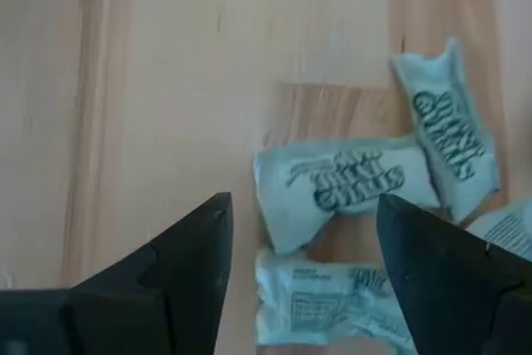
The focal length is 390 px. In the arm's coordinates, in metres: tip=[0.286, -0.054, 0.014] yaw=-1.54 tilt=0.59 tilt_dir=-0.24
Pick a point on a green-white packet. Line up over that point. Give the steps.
Green-white packet: at (455, 138)
Where the gripper would land: (306, 211)
Offset right in the image ~ 0.053 m
Offset up in the image ~ 0.024 m
Image right, in the arm's axes = (cos(yaw), sin(yaw)) = (cos(-1.54), sin(-1.54)) = (0.031, -1.000)
Image up, in the arm's axes = (-sin(yaw), cos(yaw)) = (1.000, 0.031)
Move = offset right * image right + offset up * image up = 0.053 * (0.031, -1.000) + 0.024 * (1.000, 0.031) = (0.026, -0.052) m
Goal = tip + move = (0.286, -0.054) + (0.026, -0.052) = (0.312, -0.106) m
Distance to move = sqrt(0.026**2 + (-0.052)**2) = 0.058 m
Lined up before the move (within 0.02 m)? 0.058 >= 0.02, so no
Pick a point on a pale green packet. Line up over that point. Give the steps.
Pale green packet: at (322, 179)
Where the gripper would land: (306, 211)
Offset right in the image ~ 0.005 m
Offset up in the image ~ 0.009 m
Image right, in the arm's axes = (cos(yaw), sin(yaw)) = (cos(-1.54), sin(-1.54)) = (0.031, -1.000)
Image up, in the arm's axes = (-sin(yaw), cos(yaw)) = (1.000, 0.031)
Move = offset right * image right + offset up * image up = 0.005 * (0.031, -1.000) + 0.009 * (1.000, 0.031) = (0.009, -0.005) m
Goal = tip + move = (0.286, -0.054) + (0.009, -0.005) = (0.295, -0.059) m
Distance to move = sqrt(0.009**2 + (-0.005)**2) = 0.010 m
Lined up before the move (within 0.02 m)? 0.010 < 0.02, so yes
